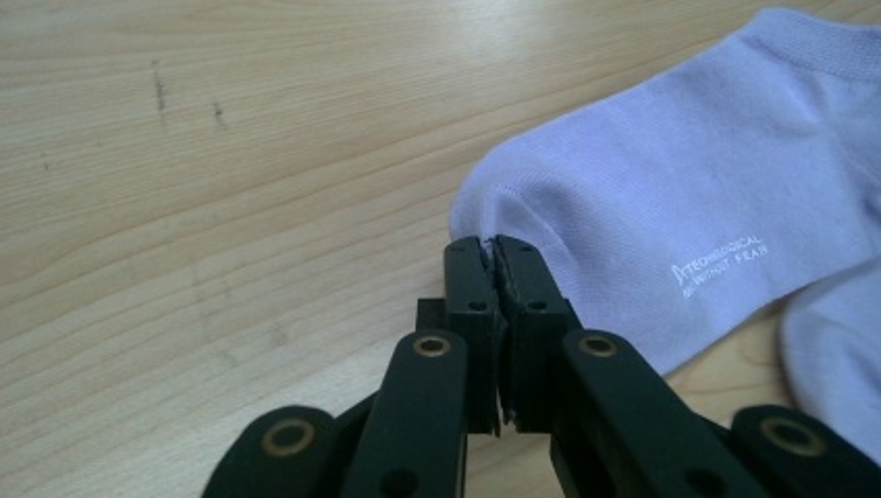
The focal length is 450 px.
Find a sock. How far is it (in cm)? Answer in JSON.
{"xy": [684, 191], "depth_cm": 16.2}
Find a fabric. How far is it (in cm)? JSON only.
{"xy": [830, 326], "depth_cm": 15.5}
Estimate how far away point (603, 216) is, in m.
0.133
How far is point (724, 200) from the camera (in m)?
0.164
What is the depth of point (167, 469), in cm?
12.4
